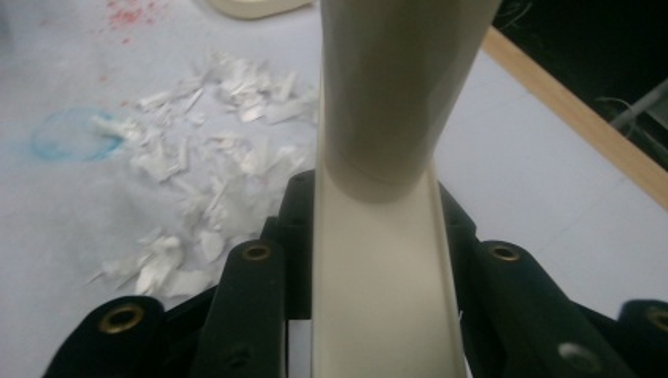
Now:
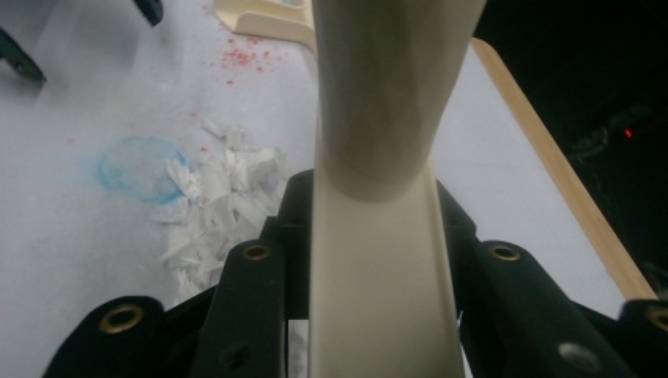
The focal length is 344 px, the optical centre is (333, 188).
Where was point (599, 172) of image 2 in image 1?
[535, 30]
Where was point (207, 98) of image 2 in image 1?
[109, 61]
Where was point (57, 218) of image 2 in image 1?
[15, 195]
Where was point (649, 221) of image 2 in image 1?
[590, 58]
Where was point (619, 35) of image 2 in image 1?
out of view
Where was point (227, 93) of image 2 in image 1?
[127, 51]
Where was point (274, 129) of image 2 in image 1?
[185, 68]
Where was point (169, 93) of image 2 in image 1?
[71, 67]
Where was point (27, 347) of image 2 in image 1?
[38, 288]
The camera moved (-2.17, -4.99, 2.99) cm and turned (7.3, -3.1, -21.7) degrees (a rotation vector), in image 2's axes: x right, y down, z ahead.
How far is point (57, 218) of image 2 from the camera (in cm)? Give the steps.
Same point in image 1: (15, 195)
Lens distortion: small
Corrected for the turn = (15, 195) rotated by (-7.3, 3.1, 21.7) degrees = (61, 128)
Shift in y = 128 − 218 = -90 px
Pixels from centre = 128 − 188 = -60 px
Depth = (focal length × move down − pixels from centre × move ahead) / shift = (344 × (-4.99) − (-60) × 2.99) / (-90) = (-1716.56 − (-179.4)) / (-90) = -1537.16 / (-90) = 17.1 cm
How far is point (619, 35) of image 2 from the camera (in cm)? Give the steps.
Same point in image 1: out of view, so can't triangulate
Depth ≈ 115.4 cm
